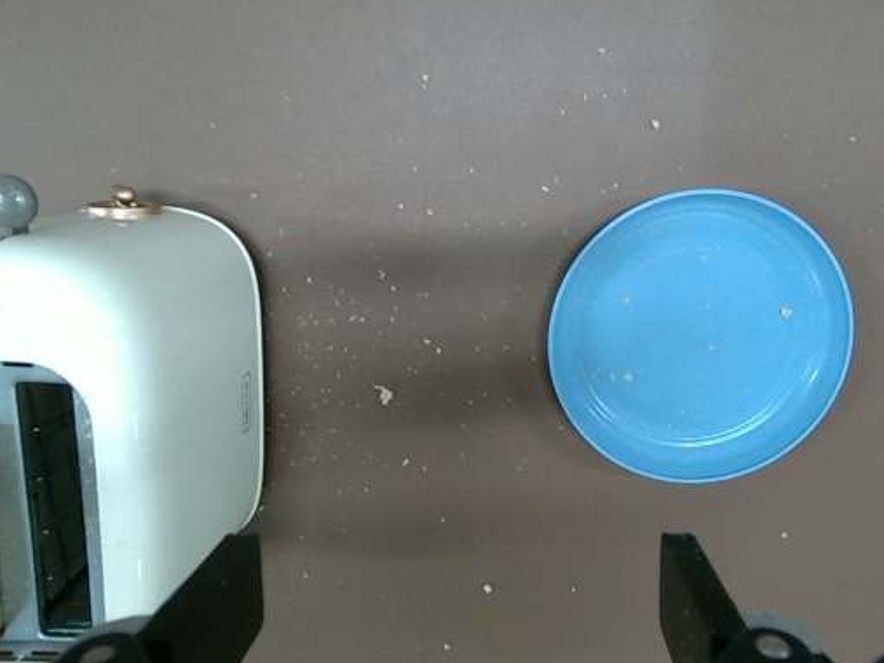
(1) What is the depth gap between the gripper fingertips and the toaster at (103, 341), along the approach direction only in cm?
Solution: 12.9 cm along the approach axis.
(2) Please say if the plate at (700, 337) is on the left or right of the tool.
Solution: Right, as far as I can tell.
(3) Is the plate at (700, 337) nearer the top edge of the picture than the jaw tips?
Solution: Yes.
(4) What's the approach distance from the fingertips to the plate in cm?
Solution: That'd be 29.3 cm.
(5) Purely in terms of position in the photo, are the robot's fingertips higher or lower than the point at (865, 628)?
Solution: The robot's fingertips are higher in the photo.
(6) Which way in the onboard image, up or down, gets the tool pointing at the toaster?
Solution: Up, in the camera frame.
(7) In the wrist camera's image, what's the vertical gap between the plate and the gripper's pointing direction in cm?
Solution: A correction of 0.6 cm up.
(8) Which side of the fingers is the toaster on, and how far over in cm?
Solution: 16.4 cm left, approximately.
